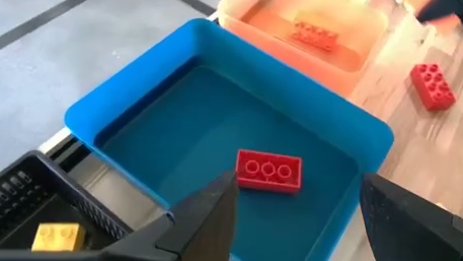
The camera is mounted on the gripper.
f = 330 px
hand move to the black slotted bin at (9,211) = Left by 0.239m; down by 0.104m; forward by 0.142m.
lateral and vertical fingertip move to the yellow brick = Left by 0.192m; down by 0.120m.
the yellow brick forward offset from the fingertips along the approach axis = 0.129m.
